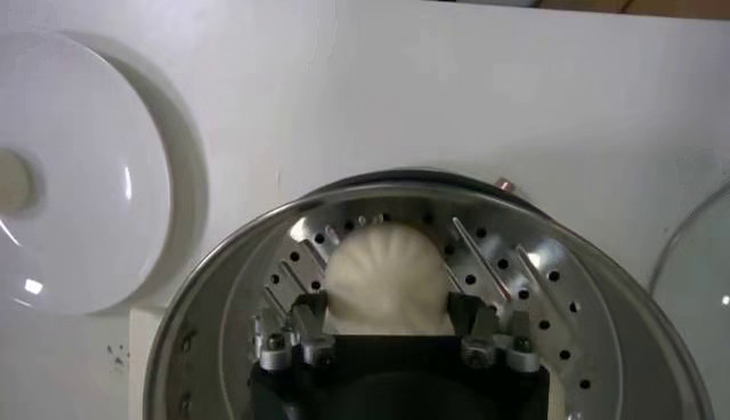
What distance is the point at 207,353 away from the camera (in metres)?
0.266

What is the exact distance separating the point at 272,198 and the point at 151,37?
0.217 metres

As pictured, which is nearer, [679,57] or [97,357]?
[679,57]

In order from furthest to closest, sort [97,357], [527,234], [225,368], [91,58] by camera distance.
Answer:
1. [97,357]
2. [91,58]
3. [225,368]
4. [527,234]

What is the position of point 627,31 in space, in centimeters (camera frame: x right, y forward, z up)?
(23.8, 34.0, 16.5)

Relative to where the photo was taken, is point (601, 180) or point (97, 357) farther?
point (97, 357)

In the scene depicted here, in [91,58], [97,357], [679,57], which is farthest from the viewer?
[97,357]

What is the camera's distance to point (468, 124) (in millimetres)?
371

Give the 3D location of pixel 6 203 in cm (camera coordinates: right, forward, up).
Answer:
(-42.9, 43.8, 0.9)

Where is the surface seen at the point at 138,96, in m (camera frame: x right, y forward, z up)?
(-0.240, 0.385, 0.120)

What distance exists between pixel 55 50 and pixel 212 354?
1.253 ft

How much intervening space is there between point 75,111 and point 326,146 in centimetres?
29.6

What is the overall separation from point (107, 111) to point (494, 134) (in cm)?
42.1

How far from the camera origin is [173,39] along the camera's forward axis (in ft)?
1.306

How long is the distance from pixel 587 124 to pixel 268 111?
0.321 m

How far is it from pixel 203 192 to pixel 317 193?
29.1 cm

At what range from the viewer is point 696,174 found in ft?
1.149

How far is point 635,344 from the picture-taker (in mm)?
226

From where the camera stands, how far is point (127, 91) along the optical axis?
393 millimetres

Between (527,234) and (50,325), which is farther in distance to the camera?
(50,325)

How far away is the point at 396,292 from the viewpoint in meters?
0.217

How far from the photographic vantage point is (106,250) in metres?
0.447

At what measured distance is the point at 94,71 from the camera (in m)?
0.401
